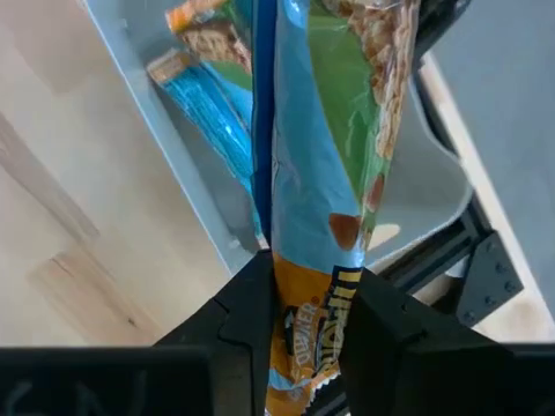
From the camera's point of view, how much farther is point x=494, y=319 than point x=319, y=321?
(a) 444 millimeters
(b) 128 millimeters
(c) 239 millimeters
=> (c) 239 millimeters
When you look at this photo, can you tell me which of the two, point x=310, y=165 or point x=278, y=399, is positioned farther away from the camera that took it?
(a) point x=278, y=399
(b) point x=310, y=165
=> (a) point x=278, y=399
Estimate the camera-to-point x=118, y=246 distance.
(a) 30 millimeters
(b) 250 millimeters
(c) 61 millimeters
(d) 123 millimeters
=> (b) 250 millimeters
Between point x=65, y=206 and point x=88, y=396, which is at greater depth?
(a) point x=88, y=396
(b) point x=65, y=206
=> (b) point x=65, y=206
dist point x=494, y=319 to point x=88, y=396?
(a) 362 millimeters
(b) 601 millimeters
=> (a) 362 millimeters
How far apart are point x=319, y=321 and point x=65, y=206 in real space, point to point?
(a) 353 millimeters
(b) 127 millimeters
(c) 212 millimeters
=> (c) 212 millimeters
